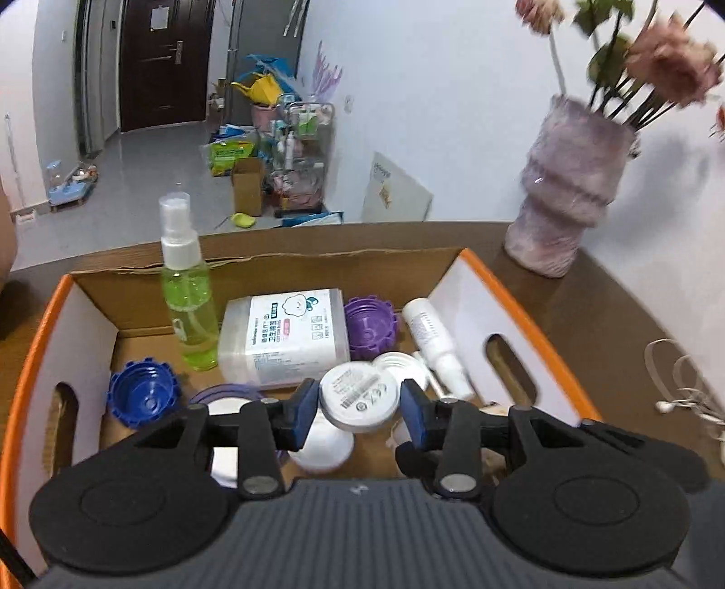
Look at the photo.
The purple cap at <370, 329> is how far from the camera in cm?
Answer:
25.7 centimeters.
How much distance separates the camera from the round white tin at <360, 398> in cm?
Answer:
13.3 centimeters.
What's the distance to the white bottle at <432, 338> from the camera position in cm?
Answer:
26.1 centimeters.
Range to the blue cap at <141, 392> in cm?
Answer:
18.3 centimeters.
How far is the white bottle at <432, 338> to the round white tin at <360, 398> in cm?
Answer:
14.1 centimeters.
